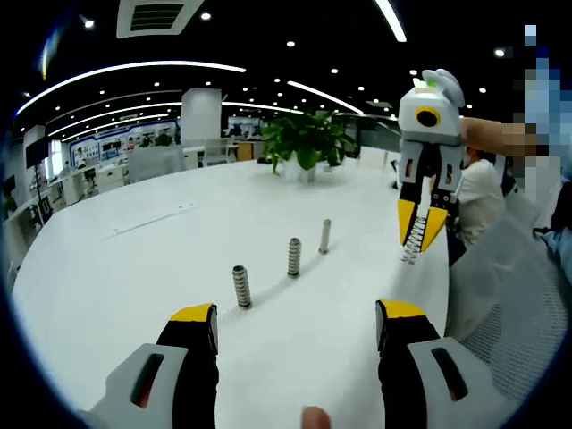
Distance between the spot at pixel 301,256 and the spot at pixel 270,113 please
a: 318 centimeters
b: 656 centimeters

b

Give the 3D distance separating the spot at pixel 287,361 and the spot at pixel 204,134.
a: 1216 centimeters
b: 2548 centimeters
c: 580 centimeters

c

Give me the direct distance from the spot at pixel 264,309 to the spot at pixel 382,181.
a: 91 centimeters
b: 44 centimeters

a

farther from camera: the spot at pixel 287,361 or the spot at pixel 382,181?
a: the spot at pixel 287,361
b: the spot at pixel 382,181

b

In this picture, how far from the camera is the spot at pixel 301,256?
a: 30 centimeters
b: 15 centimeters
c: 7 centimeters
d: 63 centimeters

a

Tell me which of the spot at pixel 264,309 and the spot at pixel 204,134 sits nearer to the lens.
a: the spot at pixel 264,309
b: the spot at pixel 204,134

a

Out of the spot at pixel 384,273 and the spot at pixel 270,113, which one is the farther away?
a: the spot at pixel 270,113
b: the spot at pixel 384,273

a

